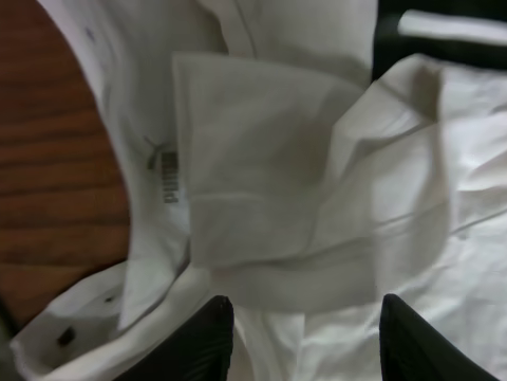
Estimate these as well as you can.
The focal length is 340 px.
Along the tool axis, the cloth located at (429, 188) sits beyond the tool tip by 2.3 in.
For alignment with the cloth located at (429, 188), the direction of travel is right.
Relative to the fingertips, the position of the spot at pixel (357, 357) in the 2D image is lower.
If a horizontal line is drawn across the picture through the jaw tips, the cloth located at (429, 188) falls above it.
